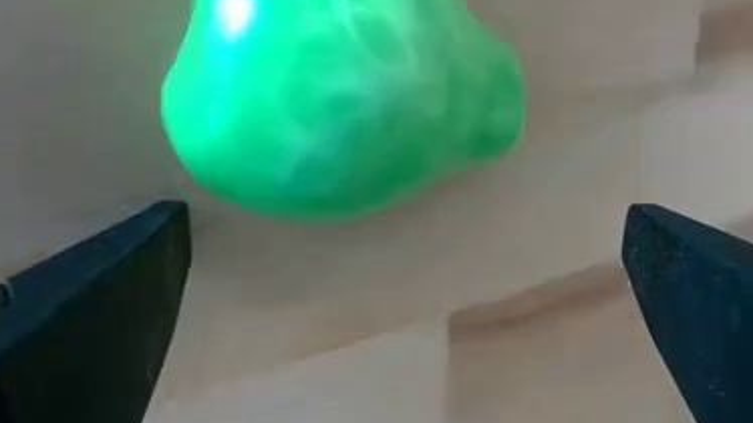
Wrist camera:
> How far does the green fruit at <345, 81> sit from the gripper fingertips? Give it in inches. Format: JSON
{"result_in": 1.4}
